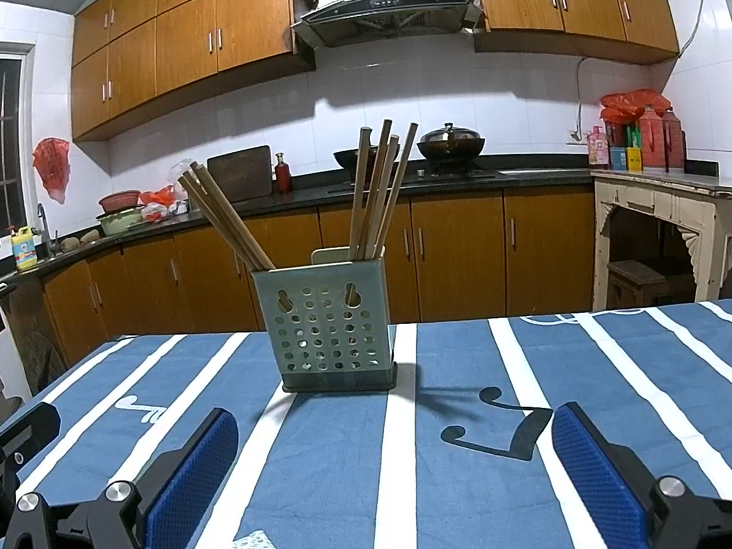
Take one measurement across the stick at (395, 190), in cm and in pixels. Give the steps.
True size ≈ 13.0 cm
Opposite edges: (375, 258), (415, 123)
Apparent size = √((415 - 375)² + (258 - 123)²) = 141 px
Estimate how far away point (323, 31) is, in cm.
151.9
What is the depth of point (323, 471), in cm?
29.2
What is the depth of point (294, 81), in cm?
185.9
